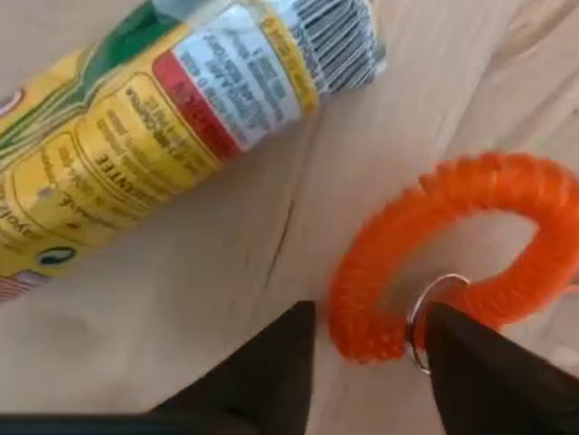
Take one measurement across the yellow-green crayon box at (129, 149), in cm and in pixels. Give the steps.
Real size ≈ 2.6 cm
Edge pixels: (75, 52), (161, 205)
Size in pixels = √((161 - 75)² + (205 - 52)²) = 176 px
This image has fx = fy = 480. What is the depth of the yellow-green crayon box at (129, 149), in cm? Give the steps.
Distance = focal length × real size / size in pixels = 480 × 2.6 / 176 = 7.1 cm
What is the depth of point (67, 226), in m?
0.07
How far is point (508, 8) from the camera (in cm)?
10.3
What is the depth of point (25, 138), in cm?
6.8
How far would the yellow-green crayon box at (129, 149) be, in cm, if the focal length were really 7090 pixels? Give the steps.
Distance = focal length × real size / size in pixels = 7090 × 2.6 / 176 = 104.7 cm
